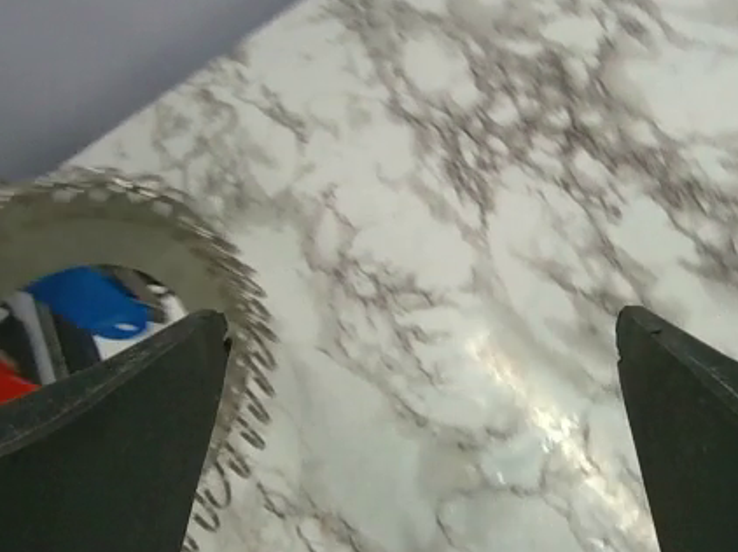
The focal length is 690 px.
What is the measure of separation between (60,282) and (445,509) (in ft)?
0.844

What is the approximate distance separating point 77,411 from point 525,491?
0.323m

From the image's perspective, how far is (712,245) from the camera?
1.326 feet

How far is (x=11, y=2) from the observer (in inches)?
24.38

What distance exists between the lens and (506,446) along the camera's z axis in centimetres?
39.4

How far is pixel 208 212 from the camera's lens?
588 millimetres

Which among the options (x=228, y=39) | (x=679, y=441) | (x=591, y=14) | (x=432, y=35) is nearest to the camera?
(x=679, y=441)

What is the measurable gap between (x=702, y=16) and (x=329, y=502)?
1.459ft

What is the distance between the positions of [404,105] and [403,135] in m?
0.034

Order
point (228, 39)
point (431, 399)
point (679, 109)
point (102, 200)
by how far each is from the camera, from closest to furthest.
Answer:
point (102, 200) → point (431, 399) → point (679, 109) → point (228, 39)

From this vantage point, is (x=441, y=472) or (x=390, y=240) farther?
(x=390, y=240)

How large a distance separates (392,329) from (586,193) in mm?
162

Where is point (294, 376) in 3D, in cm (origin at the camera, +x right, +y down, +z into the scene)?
(-4.9, 6.7, 47.4)

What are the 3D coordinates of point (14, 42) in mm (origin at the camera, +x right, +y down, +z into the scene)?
(-319, -212, 642)

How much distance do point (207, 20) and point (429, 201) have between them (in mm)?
360

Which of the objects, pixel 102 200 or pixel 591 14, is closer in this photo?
pixel 102 200

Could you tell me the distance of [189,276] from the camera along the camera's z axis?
0.774 feet

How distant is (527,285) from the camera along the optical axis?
44.0 cm

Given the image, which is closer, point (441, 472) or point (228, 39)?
point (441, 472)

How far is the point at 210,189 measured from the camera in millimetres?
603

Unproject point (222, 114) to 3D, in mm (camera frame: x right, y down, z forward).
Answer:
(-135, -151, 649)

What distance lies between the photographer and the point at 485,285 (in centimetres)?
45.2

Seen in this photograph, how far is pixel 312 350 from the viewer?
0.480 meters
